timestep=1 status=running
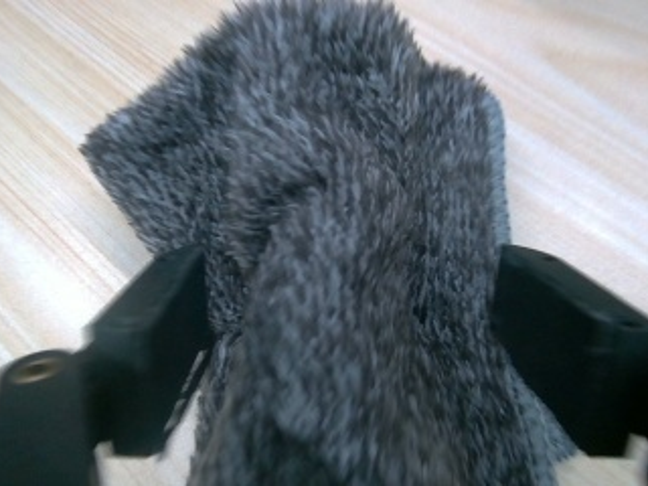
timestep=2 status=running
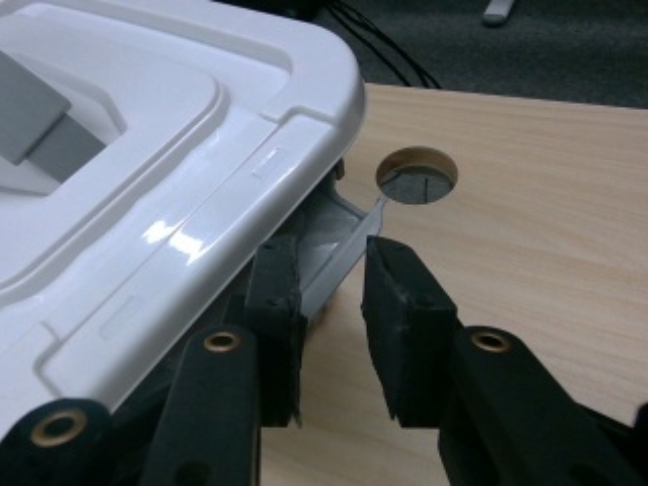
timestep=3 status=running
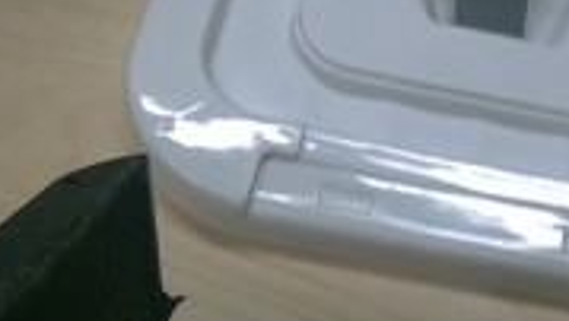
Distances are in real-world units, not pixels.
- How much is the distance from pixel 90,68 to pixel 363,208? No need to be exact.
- ~8 centimetres.
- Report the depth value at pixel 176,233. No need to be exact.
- ~16 centimetres.
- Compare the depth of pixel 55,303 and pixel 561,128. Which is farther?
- Pixel 561,128.
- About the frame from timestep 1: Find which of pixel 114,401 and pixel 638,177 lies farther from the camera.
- Pixel 638,177.
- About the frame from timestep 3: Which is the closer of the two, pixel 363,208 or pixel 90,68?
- Pixel 363,208.
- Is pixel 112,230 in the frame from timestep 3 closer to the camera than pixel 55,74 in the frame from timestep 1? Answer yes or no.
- Yes.
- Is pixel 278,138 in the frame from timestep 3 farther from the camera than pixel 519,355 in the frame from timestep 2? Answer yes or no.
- Yes.
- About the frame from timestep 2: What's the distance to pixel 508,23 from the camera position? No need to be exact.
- ~144 centimetres.
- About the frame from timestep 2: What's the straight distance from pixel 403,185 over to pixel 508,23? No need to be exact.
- ~144 centimetres.
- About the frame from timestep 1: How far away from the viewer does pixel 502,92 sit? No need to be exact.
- ~16 centimetres.
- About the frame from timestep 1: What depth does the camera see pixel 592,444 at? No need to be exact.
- ~7 centimetres.
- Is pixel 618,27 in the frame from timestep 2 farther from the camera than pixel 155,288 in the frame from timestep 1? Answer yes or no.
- Yes.
